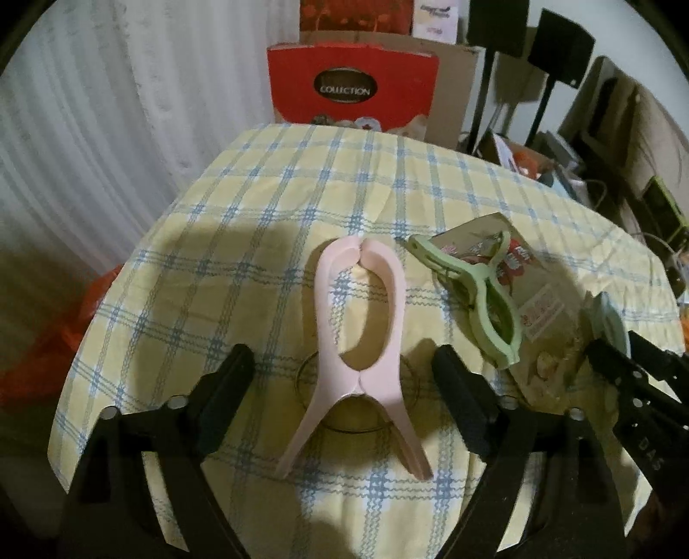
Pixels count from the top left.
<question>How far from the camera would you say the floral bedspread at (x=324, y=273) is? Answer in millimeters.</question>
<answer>not in this picture</answer>
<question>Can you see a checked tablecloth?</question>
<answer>yes</answer>
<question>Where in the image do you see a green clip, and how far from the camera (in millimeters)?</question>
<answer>(x=482, y=301), 116 mm</answer>
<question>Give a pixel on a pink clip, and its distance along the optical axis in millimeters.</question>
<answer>(x=359, y=343), 120 mm</answer>
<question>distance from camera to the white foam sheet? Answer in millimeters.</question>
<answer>no white foam sheet in this image</answer>
